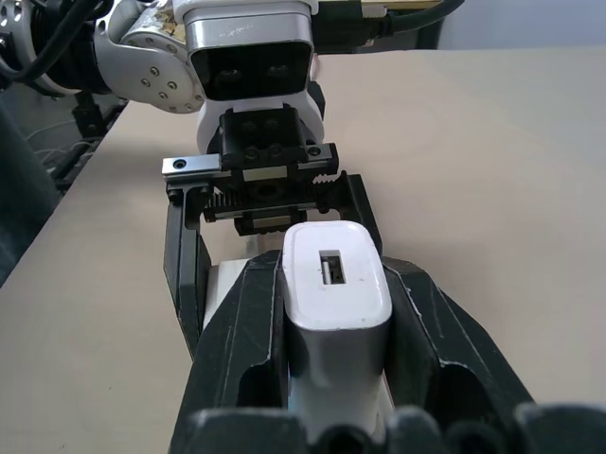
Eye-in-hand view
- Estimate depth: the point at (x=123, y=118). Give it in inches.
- Around 15 inches.
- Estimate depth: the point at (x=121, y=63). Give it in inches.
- Around 9 inches.
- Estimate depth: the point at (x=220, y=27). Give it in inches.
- Around 5 inches.
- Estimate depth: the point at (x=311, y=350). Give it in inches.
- Around 3 inches.
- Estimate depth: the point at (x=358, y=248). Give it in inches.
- Around 3 inches.
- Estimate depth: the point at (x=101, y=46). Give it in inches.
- Around 8 inches.
